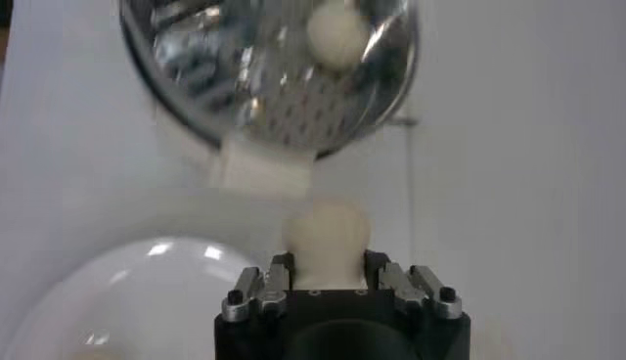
[request] Depth estimate for the spot at pixel (146,36), please. Reply in plain English.
[reply] I'd estimate 11.8 inches.
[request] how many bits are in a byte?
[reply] eight
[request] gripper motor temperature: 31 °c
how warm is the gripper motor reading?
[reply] 31 °c
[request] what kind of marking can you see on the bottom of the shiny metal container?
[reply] it has lots of small dark holes in it.
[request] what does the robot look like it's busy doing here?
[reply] it seems to be moving pale, bun-like items between a metal pan and a plate.
[request] distance from camera to the steamer located at (269,73)? Reply in plain English.
[reply] Depth: 13.9 inches.
[request] For the spot at pixel (125,292) and the spot at pixel (281,203), which is farther from the camera? Reply in plain English.
[reply] Looks like the spot at pixel (281,203).
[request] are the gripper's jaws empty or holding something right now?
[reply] they're holding a pale, rounded thing.
